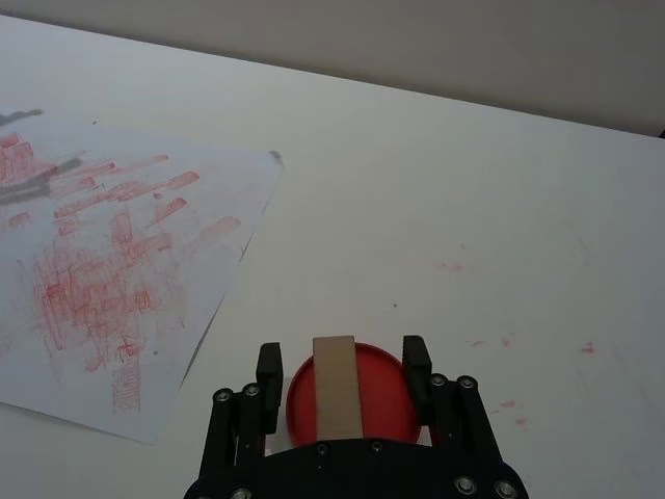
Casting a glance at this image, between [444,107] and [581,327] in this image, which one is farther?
[444,107]

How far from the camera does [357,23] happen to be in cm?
34.7

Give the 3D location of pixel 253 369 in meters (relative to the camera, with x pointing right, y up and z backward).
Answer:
(-0.040, -0.061, -0.209)

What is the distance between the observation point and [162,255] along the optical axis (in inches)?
9.96

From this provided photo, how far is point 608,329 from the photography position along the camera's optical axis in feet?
0.735

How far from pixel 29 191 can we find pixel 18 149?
5.5cm

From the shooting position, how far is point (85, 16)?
0.434 metres

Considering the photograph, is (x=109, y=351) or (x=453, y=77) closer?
(x=109, y=351)

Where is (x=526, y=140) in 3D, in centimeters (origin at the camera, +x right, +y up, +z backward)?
(15.4, 8.6, -32.2)

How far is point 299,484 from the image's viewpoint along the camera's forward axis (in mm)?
99

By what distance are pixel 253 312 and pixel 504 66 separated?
0.284 meters

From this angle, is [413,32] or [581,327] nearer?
[581,327]

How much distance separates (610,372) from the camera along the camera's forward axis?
0.686 ft

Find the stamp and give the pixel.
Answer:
(338, 388)

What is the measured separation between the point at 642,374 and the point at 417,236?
13.9 centimetres

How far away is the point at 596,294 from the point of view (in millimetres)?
238

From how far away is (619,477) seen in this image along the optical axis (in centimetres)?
18.0

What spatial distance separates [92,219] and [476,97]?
325mm
